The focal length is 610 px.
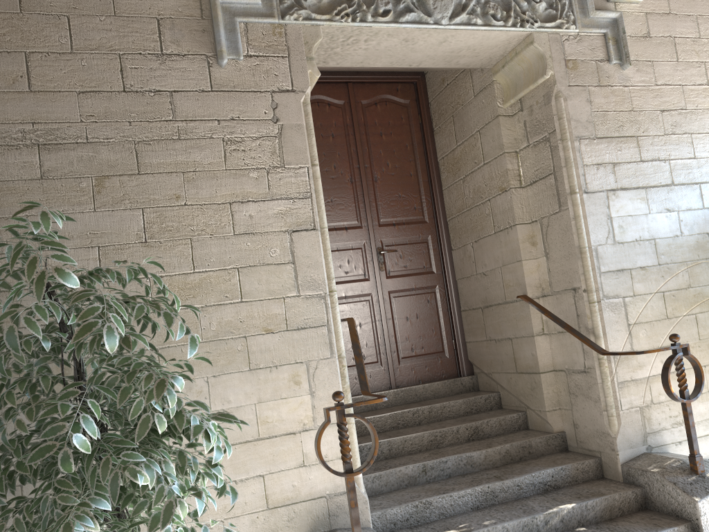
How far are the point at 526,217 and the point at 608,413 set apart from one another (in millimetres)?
1116

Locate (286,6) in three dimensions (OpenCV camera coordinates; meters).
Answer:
(-0.29, -1.24, 2.63)

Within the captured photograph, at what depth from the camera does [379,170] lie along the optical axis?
13.2ft

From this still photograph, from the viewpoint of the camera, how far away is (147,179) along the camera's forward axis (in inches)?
94.1

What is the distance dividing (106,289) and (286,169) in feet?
2.83

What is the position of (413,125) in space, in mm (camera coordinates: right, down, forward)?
(398, -1135, 4125)

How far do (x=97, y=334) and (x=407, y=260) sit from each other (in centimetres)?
255

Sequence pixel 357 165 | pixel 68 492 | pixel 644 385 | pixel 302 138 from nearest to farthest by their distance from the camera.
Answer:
pixel 68 492
pixel 302 138
pixel 644 385
pixel 357 165

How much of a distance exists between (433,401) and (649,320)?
4.31 feet

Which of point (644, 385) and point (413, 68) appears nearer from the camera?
point (644, 385)

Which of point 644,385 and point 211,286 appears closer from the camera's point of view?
point 211,286

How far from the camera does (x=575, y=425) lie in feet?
10.5

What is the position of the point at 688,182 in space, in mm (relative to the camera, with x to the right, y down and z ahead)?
(1770, -594, 3250)

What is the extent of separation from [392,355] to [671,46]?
2.34 meters

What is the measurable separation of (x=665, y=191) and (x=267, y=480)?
2.46m

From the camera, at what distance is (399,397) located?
381 cm

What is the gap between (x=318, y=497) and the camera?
2465 mm

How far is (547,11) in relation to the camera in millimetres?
3065

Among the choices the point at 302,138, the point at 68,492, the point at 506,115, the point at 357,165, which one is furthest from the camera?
the point at 357,165

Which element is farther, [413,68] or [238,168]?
[413,68]

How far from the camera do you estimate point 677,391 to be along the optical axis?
3079 mm

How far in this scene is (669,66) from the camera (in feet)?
10.8

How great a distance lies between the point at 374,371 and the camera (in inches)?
152
